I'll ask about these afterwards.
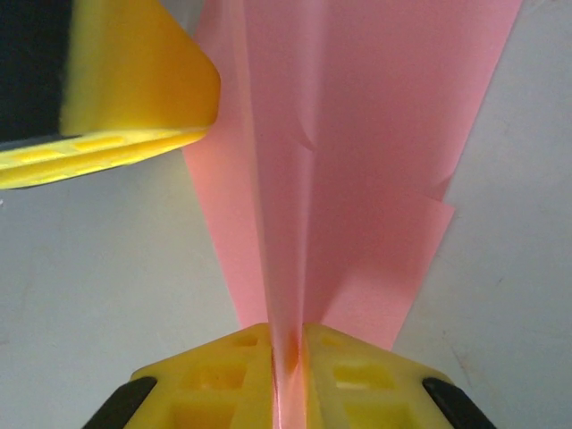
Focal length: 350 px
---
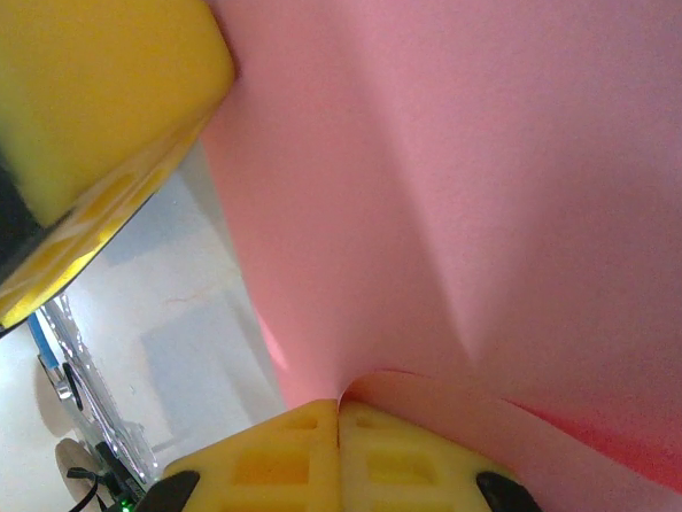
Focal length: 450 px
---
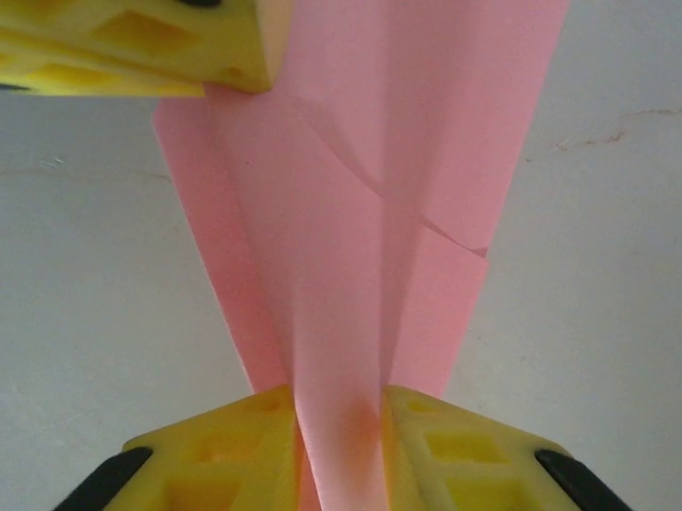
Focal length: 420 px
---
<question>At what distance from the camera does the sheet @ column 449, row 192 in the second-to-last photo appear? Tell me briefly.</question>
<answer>I'd estimate 56 millimetres.</answer>
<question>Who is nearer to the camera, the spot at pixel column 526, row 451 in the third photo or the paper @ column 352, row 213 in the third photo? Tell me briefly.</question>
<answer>The closer one is the spot at pixel column 526, row 451 in the third photo.</answer>
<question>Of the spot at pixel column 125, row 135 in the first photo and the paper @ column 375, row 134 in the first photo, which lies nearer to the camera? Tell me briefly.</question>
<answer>The spot at pixel column 125, row 135 in the first photo is nearer the lens.</answer>
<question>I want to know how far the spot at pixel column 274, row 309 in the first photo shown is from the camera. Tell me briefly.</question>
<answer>It's about 106 millimetres away.</answer>
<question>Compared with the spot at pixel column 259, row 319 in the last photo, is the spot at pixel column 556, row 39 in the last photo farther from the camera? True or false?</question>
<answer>True.</answer>
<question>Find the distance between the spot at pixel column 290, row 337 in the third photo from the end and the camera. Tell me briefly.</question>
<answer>101 millimetres or so.</answer>
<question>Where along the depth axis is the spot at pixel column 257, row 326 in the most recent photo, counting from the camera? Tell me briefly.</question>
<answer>107 millimetres.</answer>
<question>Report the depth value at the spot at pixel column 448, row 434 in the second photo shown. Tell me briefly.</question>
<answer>Estimated at 74 millimetres.</answer>
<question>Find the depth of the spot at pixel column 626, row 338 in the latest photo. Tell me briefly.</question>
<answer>Around 124 millimetres.</answer>
